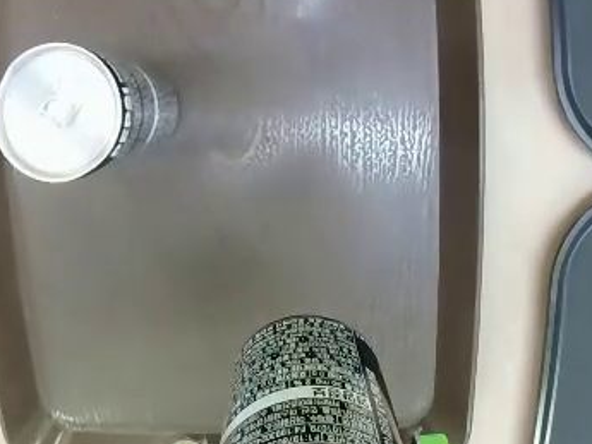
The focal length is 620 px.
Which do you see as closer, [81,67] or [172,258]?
[81,67]

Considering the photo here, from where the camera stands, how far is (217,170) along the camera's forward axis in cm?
33.9

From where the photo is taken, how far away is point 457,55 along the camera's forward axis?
321 mm

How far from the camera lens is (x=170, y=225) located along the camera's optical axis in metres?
0.34

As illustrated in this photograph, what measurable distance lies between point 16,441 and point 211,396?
0.429 feet

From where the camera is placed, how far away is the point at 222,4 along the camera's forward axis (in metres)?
0.32

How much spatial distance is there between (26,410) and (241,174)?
0.666 feet

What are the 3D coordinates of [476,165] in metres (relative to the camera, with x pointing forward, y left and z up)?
(0.318, -0.094, 0.031)

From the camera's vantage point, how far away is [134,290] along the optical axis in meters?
0.35

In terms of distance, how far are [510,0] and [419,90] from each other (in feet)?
0.25

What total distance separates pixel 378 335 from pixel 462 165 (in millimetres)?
109

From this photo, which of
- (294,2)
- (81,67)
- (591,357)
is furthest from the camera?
(591,357)

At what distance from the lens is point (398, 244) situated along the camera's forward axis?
1.133ft

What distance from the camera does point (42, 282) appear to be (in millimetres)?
352

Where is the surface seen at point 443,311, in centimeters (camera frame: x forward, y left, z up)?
(35.0, -8.6, -5.1)

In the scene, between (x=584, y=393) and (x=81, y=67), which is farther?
(x=584, y=393)

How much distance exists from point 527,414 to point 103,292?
0.28 meters

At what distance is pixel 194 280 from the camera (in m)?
0.35

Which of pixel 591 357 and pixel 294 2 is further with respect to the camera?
pixel 591 357

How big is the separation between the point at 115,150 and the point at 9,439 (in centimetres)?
23.0

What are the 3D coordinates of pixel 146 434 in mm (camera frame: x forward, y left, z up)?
(369, 95, -133)

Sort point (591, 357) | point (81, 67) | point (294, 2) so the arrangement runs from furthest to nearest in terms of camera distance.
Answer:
point (591, 357) > point (294, 2) > point (81, 67)

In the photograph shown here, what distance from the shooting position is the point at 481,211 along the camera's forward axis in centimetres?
32.0
